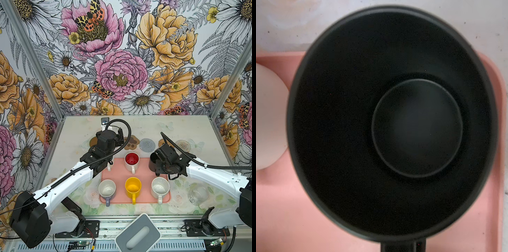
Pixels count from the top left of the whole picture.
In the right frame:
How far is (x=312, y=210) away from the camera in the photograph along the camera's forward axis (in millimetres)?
202

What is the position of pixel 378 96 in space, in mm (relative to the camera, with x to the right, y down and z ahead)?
(-1, -19, 174)

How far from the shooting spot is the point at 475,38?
172 millimetres

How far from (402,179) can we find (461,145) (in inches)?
1.89

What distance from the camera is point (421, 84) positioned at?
0.173m

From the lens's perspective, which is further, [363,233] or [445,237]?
[445,237]

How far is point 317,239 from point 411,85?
142 millimetres

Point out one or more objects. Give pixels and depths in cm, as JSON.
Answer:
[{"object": "pink tray", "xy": [307, 245], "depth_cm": 20.3}, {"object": "black mug", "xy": [391, 121], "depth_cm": 17.9}]

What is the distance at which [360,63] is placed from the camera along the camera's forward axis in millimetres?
123

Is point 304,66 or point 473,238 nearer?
point 304,66

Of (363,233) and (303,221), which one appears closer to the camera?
(363,233)

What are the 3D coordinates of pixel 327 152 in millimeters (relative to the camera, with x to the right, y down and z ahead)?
(-25, 12, 117)

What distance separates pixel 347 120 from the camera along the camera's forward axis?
14.1cm

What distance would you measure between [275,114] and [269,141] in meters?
0.018

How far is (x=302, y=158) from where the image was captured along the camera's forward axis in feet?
0.319

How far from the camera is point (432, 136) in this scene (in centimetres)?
17.0

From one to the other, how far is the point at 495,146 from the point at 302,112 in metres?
0.076

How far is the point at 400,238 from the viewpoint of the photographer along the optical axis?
84 millimetres
